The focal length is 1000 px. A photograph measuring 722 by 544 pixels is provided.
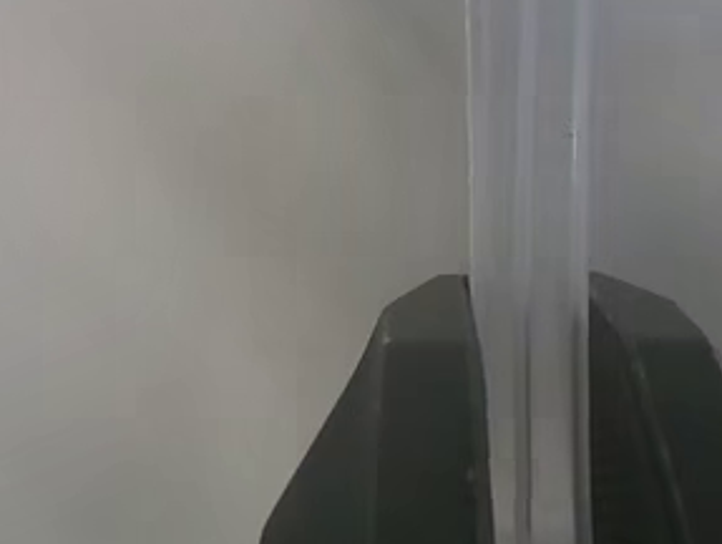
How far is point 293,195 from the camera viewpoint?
6.10 inches

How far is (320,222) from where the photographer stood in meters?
0.153

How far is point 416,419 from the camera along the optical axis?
0.224 feet

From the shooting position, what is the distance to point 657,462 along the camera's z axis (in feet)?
0.213

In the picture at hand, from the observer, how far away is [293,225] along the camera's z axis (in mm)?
154

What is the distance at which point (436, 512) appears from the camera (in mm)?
63
